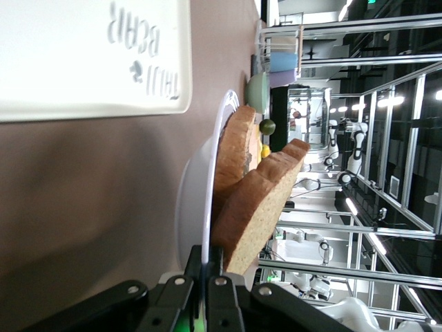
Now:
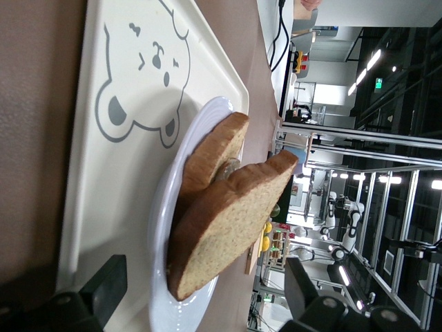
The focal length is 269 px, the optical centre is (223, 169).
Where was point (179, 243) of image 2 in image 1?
moved
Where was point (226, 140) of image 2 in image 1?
moved
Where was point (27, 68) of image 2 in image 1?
out of view
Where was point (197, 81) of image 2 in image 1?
out of view
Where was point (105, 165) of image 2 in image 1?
out of view
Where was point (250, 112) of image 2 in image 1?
out of view
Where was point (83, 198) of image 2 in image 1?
out of view
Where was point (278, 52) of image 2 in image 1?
out of view
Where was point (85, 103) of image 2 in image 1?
out of view
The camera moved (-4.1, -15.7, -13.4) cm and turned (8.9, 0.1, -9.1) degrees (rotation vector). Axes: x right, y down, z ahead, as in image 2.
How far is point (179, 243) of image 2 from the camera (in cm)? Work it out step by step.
Same point in image 1: it moved, so can't triangulate
Estimated depth ≈ 17.4 cm
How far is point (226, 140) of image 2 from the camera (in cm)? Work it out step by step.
Same point in image 1: it moved, so can't triangulate
Estimated depth ≈ 21.4 cm
